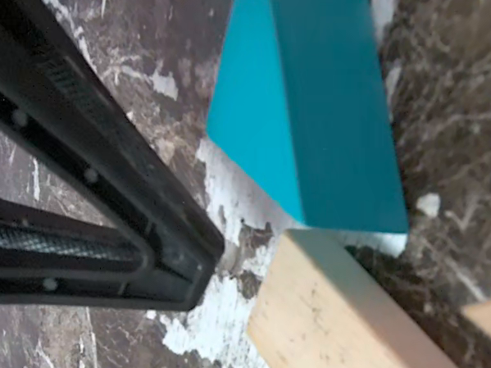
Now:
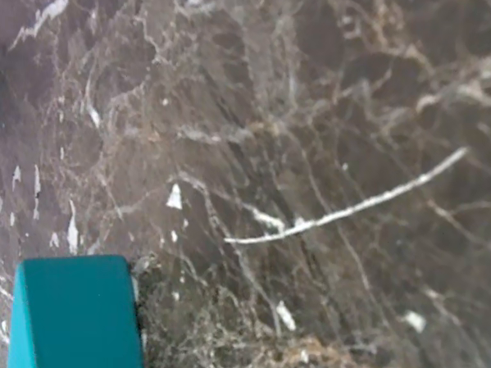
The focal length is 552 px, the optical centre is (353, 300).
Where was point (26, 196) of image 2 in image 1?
out of view
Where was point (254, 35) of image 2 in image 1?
out of view
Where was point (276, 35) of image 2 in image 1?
out of view
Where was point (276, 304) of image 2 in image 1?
out of view
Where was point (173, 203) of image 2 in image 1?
out of view
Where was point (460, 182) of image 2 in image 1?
out of view
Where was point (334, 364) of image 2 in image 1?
out of view
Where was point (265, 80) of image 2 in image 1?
out of view
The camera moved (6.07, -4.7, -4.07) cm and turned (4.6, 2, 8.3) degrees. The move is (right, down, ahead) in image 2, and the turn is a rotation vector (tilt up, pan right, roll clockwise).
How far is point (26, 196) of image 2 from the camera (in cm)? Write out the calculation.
Match in image 1: out of view, so can't triangulate
Depth by eye ≈ 22.4 cm
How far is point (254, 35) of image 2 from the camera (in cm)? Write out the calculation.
Match in image 1: out of view, so can't triangulate
Depth by eye ≈ 11.7 cm
